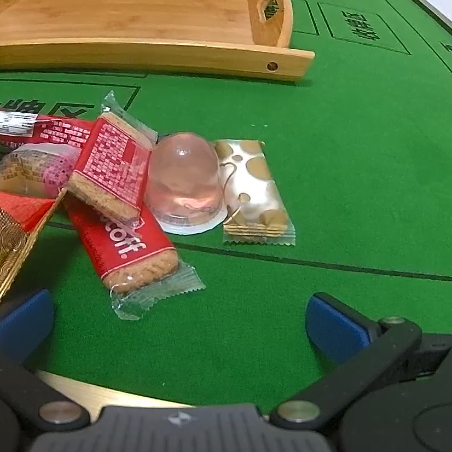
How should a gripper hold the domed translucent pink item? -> Gently, without squeezing hard
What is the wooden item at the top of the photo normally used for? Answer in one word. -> Carrying
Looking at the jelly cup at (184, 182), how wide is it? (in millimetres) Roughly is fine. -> Probably around 36 mm.
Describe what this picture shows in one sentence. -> A gripper reaches toward a group of wrapped snacks and a jelly cup on a green mat, with a wooden tray behind them.
